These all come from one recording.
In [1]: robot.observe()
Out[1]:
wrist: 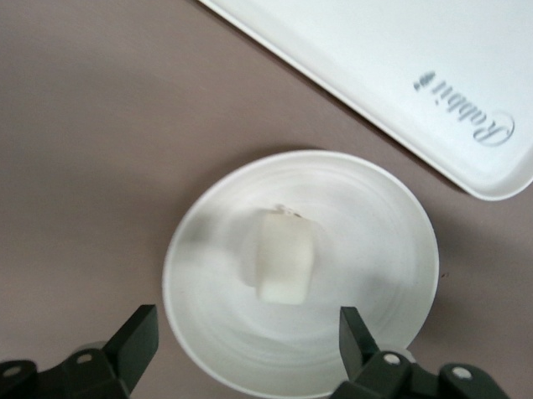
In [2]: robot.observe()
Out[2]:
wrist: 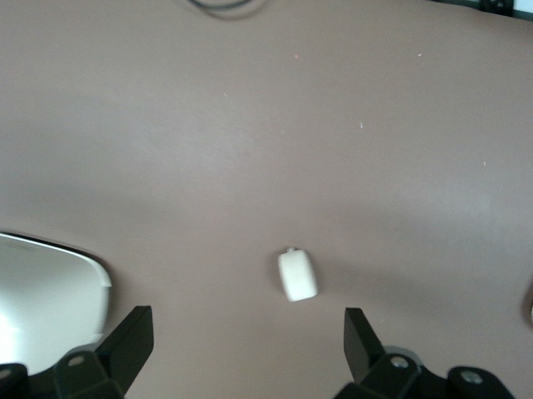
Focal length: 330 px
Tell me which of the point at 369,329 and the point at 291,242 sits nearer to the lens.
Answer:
The point at 369,329
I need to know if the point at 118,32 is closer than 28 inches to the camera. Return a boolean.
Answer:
True
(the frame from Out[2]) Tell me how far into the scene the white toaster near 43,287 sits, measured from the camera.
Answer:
16.7 inches
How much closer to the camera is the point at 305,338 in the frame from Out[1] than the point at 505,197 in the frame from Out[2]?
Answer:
5.3 inches
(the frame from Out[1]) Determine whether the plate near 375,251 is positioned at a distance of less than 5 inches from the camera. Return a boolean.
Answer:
False
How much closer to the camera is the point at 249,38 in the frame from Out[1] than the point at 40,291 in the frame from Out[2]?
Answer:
8.5 inches
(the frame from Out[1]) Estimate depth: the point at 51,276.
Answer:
9.6 inches
